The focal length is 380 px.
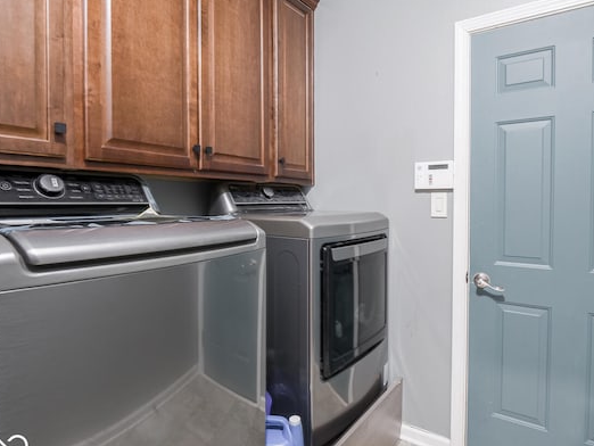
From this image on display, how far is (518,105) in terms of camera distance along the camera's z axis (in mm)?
1635

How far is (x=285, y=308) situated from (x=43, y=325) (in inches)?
36.8

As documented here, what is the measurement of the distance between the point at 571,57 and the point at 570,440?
5.41 ft

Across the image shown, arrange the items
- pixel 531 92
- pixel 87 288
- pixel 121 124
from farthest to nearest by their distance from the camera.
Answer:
pixel 531 92 → pixel 121 124 → pixel 87 288

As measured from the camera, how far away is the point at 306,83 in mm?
2237

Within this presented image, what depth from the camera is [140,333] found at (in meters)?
0.88

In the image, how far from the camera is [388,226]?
204cm

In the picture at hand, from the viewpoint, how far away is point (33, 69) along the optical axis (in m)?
1.15

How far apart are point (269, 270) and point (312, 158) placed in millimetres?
959

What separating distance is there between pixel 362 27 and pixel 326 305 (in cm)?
158

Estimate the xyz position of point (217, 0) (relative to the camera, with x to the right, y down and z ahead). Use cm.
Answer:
(-35, -98, 165)

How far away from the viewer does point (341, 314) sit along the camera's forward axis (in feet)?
5.41

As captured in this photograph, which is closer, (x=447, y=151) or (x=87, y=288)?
(x=87, y=288)

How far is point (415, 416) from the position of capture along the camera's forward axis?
6.58 feet

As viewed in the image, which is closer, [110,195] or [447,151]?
[110,195]

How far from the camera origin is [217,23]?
166cm

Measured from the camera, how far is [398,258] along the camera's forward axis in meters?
2.03

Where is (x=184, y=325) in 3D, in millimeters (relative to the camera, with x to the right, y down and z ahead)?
(-279, 258, 974)

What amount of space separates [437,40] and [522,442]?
1970 mm

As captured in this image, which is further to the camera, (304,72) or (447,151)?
(304,72)

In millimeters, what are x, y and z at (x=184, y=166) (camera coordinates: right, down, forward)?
(-459, -235, 1579)

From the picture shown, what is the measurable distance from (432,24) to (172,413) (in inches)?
78.6

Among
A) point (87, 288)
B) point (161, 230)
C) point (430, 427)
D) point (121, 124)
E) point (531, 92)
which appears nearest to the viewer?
point (87, 288)
